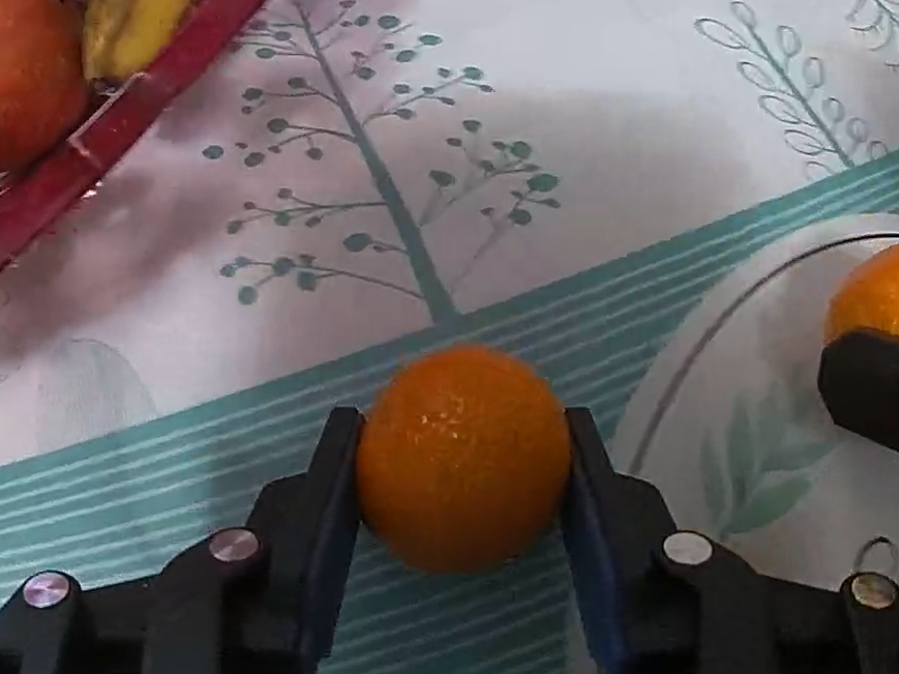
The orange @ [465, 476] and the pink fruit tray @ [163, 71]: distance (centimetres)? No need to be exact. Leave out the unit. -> 8
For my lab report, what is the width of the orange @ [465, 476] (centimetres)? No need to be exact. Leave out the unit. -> 3
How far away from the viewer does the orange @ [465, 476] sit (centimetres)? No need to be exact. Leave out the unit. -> 9
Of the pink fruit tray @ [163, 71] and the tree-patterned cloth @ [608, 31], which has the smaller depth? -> pink fruit tray
